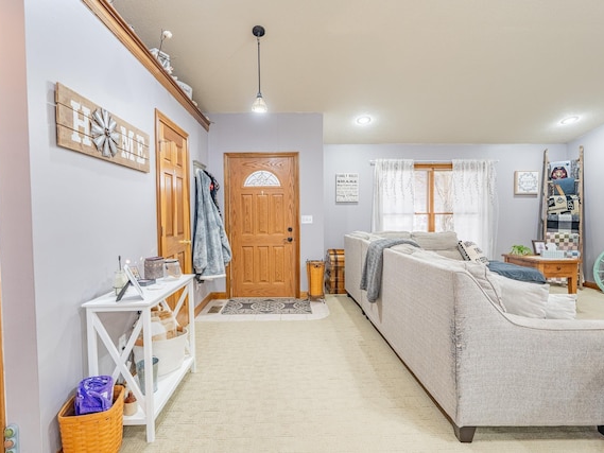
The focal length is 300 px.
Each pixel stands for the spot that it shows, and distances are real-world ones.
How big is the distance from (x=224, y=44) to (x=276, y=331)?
9.20 feet

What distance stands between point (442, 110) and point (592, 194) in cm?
282

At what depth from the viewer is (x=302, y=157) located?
163 inches

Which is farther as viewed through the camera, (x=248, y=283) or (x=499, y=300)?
(x=248, y=283)

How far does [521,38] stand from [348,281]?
3167mm

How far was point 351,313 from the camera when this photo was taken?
3.55 m

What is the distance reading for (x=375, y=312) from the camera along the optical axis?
2.91 meters

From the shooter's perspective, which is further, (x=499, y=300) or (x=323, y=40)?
(x=323, y=40)

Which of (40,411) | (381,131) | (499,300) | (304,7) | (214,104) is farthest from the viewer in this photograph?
(381,131)

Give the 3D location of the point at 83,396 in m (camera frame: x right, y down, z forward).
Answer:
(-1.00, 0.77, 1.36)

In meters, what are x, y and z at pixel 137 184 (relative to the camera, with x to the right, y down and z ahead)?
(-1.16, -0.30, 2.11)

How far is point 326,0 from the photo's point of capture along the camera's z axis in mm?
2423

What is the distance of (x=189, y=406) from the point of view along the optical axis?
1.81 m

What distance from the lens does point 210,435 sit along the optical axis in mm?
1569

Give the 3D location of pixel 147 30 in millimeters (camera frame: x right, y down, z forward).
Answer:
(-1333, -1685, 2574)

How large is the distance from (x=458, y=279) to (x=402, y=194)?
3.82 m

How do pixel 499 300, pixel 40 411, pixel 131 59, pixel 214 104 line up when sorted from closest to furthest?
pixel 40 411 → pixel 499 300 → pixel 131 59 → pixel 214 104

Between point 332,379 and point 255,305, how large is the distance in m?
1.97

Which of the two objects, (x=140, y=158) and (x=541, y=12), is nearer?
(x=140, y=158)

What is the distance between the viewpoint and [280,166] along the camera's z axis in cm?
420

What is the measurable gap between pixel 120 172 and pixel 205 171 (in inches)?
73.7

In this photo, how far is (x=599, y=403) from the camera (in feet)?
4.92

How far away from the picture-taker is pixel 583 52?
316cm
